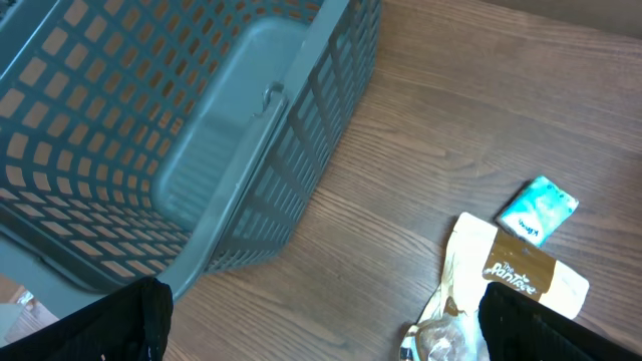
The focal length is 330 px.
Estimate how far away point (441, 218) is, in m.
0.424
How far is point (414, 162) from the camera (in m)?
0.451
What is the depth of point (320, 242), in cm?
44.5
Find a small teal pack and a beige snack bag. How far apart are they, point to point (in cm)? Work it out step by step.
Small teal pack: at (543, 206), depth ≈ 37.7 cm
Beige snack bag: at (489, 257), depth ≈ 35.8 cm
Gap across the image ≈ 9.2 cm
Depth gap = 37.7 − 35.8 = 1.9 cm
Distance = √(gap across the image² + depth gap²) = √(9.2² + 1.9²) = 9.4 cm
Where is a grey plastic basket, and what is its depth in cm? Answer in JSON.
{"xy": [177, 100], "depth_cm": 46.9}
